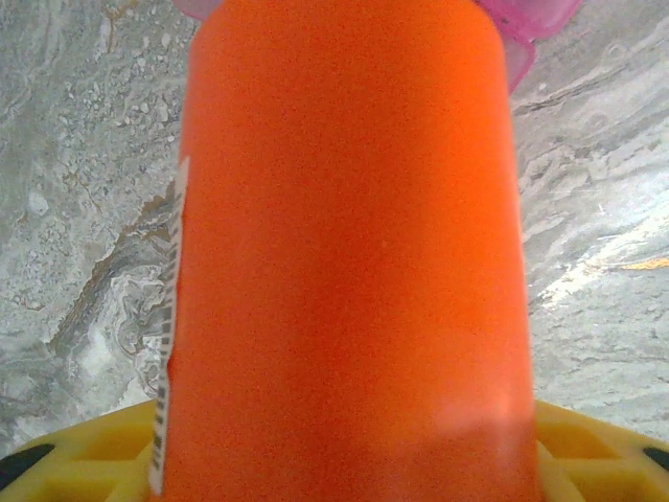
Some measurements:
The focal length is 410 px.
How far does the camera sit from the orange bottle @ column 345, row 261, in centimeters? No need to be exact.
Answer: Approximately 5 cm
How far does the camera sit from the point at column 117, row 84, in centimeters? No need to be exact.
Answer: Approximately 14 cm
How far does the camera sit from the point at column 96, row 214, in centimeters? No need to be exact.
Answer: Approximately 17 cm
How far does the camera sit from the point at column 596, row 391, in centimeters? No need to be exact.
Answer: Approximately 14 cm
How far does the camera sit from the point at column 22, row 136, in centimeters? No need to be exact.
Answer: Approximately 16 cm
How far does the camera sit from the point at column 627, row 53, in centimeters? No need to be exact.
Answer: Approximately 10 cm
